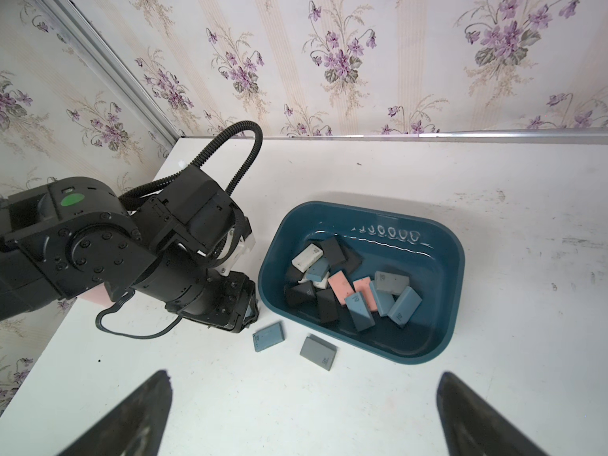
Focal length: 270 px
> From the middle of the image, which direction, left or right, should a sideways sweep go so that it reaches the border having never met the blue eraser @ (400, 313)?
a. right
b. left
b
> Of the two upright gridlines in a rule-of-thirds overlay, which one, right or left, is more distant from the blue eraser @ (400, 313)?
a. right
b. left
b
